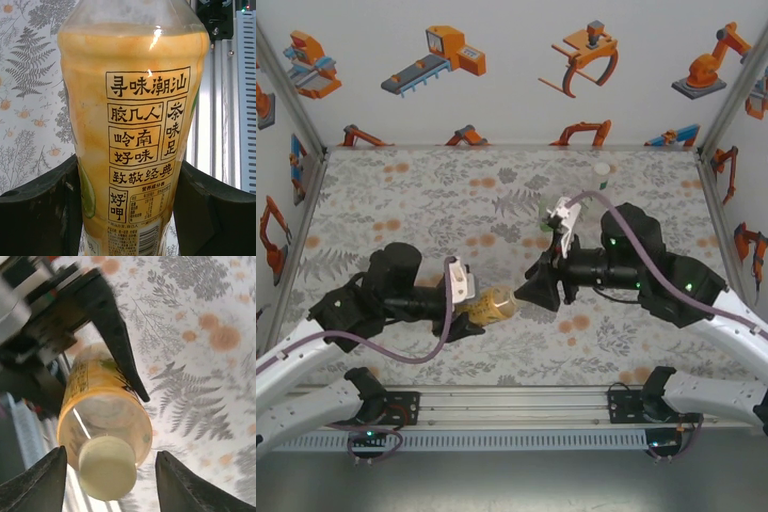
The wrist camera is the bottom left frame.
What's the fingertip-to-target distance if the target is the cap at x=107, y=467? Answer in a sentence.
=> The cap at x=107, y=467 is located 8 millimeters from the end effector's fingertips.
